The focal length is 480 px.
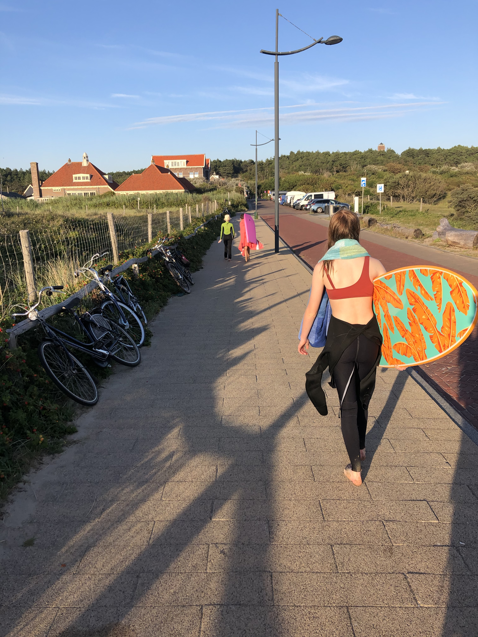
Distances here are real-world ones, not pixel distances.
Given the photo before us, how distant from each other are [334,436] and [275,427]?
526 millimetres

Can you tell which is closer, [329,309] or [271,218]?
[329,309]

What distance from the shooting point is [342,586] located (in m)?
2.45

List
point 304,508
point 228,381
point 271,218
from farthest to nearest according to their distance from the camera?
1. point 271,218
2. point 228,381
3. point 304,508

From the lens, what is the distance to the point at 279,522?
2.96 meters

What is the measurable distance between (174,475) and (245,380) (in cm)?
204

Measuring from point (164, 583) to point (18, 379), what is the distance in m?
2.34

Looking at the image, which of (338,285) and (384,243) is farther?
(384,243)

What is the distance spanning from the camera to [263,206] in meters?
65.2

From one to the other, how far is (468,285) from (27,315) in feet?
13.0

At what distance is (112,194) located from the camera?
201ft

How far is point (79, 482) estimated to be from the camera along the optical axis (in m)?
3.47

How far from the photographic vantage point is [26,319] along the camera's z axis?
462 cm

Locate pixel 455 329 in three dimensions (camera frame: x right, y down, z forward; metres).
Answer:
(1.37, 0.07, 3.00)

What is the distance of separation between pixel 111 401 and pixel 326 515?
8.67 ft

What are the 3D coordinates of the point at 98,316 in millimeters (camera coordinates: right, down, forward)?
(-1665, -18, 5641)

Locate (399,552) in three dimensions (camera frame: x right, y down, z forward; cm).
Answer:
(90, 132, 269)

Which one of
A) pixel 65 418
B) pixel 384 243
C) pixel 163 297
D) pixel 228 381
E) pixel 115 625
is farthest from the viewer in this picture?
pixel 384 243

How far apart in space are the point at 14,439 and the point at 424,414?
360 cm

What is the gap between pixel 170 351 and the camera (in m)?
6.50

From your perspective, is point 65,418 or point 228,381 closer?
point 65,418

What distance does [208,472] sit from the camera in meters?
3.55

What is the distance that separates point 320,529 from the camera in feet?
9.49
